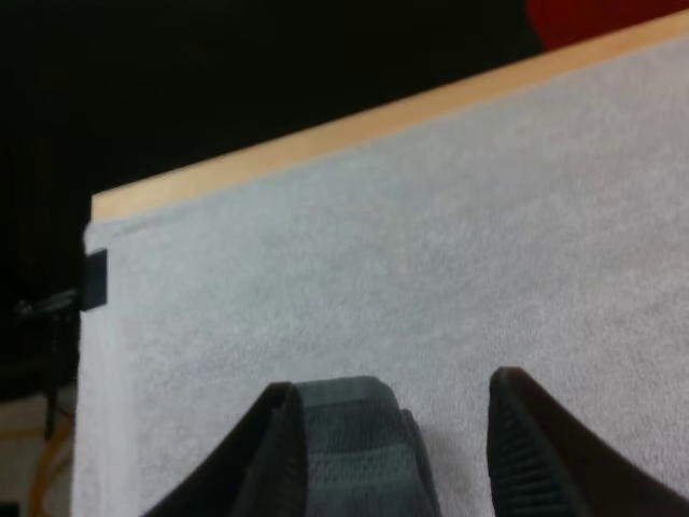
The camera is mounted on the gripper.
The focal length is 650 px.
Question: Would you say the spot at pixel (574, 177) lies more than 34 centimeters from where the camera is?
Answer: Yes.

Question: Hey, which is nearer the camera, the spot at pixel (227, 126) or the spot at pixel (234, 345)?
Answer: The spot at pixel (234, 345).

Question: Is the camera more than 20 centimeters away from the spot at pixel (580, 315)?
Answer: Yes.

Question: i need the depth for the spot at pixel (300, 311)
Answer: 52 centimeters.

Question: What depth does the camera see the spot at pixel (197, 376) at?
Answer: 51 centimeters.

